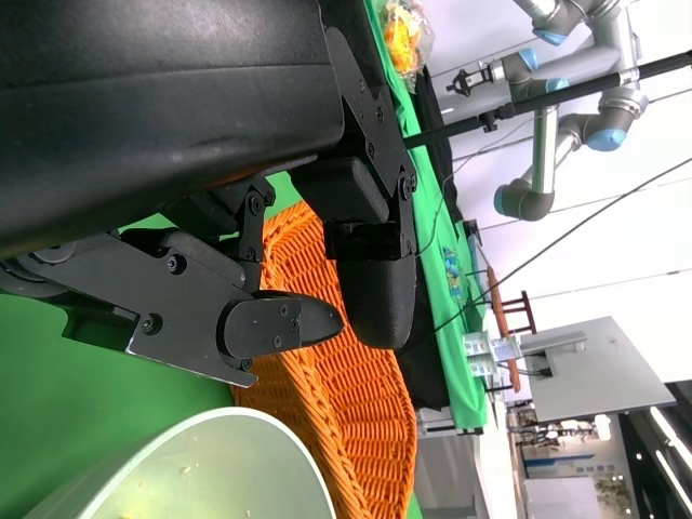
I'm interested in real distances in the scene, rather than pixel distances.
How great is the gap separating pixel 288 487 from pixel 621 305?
2109mm

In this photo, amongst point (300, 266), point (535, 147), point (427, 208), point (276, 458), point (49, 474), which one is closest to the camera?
point (49, 474)

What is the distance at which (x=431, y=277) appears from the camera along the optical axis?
932mm

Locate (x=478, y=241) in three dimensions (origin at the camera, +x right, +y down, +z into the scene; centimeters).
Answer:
(51.7, -7.8, 174.6)

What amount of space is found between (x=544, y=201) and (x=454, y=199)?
0.337 metres

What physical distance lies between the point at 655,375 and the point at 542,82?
93.7 cm

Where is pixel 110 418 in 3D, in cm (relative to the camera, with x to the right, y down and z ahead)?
(-13.7, 8.9, 23.4)

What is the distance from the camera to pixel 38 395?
7.99 inches

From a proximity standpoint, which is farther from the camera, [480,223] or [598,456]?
[598,456]

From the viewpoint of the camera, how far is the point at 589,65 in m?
1.441

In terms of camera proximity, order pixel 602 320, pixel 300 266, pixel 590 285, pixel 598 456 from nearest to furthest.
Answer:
pixel 300 266
pixel 602 320
pixel 590 285
pixel 598 456

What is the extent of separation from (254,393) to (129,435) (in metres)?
0.096

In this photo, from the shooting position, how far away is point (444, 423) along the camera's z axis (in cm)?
101.7

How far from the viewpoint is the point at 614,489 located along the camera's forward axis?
16.509ft

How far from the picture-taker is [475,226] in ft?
5.873

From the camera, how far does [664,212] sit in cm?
175.6

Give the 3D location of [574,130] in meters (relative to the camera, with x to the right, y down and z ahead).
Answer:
(0.819, -0.482, 1.546)

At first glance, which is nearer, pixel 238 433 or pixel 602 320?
pixel 238 433

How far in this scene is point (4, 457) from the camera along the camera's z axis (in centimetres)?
18.5

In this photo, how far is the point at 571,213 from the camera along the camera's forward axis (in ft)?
6.067

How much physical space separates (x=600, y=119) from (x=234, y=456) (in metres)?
1.680

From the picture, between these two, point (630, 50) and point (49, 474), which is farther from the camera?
point (630, 50)

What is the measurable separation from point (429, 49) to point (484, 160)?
3.159ft
